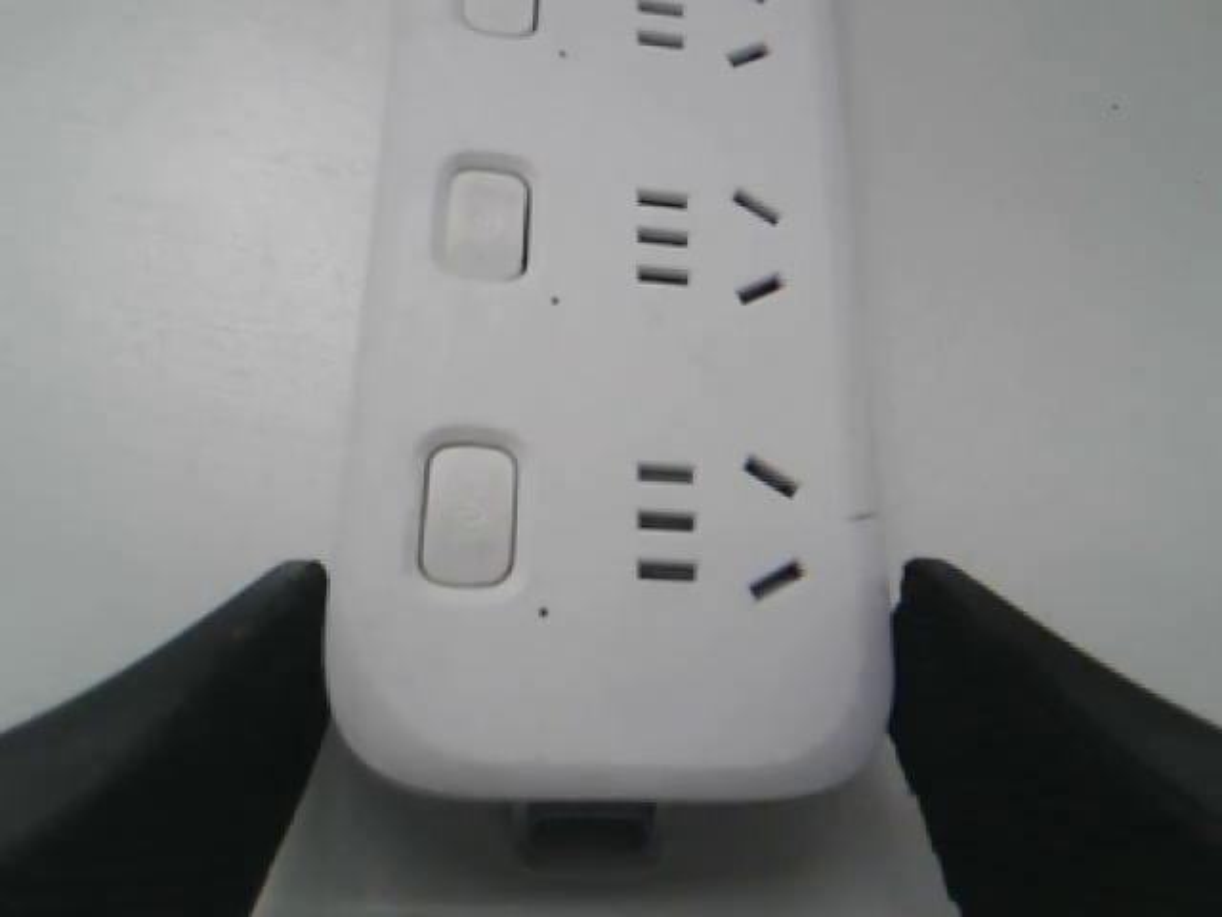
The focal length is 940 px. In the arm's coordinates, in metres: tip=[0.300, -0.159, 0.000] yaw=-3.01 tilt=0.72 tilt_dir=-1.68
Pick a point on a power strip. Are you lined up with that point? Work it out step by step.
Power strip: pixel (611, 383)
Where the gripper would land, going straight down: (620, 666)
Offset right in the picture ≈ -0.002 m
Offset up in the picture ≈ 0.036 m
Picture right, in the arm's axes = (cos(yaw), sin(yaw)) = (cos(-3.01), sin(-3.01)) = (-0.991, -0.131)
Picture up, in the arm's axes = (-sin(yaw), cos(yaw)) = (0.131, -0.991)
Move = offset right * picture right + offset up * picture up = -0.002 * (-0.991, -0.131) + 0.036 * (0.131, -0.991) = (0.007, -0.035) m
Goal = tip + move = (0.300, -0.159) + (0.007, -0.035) = (0.307, -0.194) m
Length of the move = sqrt(0.007^2 + (-0.035)^2) = 0.036 m
Lined up (within 0.02 m)? 0.036 >= 0.02, so no
